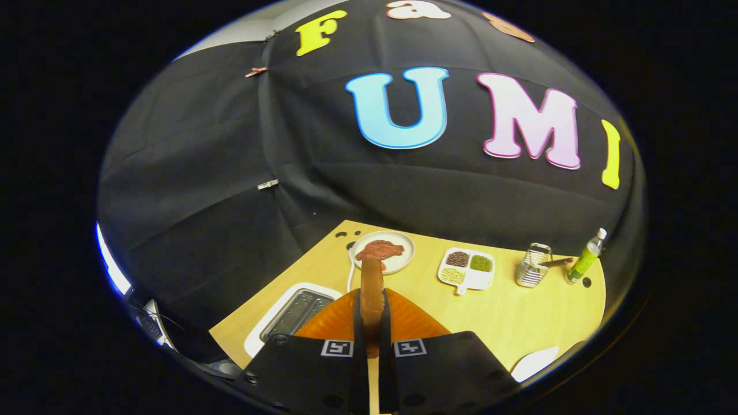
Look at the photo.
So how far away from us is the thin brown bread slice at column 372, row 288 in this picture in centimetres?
12.1 centimeters.
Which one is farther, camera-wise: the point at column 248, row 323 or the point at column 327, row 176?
The point at column 327, row 176.
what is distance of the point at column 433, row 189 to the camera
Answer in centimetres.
63.0 centimeters.
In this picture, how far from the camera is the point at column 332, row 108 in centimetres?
62.1 centimeters.
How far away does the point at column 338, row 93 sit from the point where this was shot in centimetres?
57.3 centimeters.
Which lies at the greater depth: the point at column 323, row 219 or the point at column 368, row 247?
The point at column 323, row 219.
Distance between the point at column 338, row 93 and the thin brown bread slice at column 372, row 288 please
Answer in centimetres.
75.8 centimeters.
